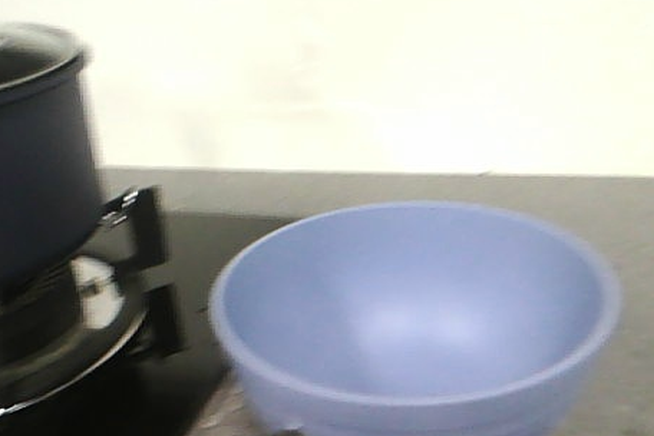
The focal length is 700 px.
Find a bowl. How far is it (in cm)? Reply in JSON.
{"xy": [425, 336], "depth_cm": 33.0}
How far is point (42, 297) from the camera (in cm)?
35.5
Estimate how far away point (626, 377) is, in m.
0.32
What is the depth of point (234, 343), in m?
0.24
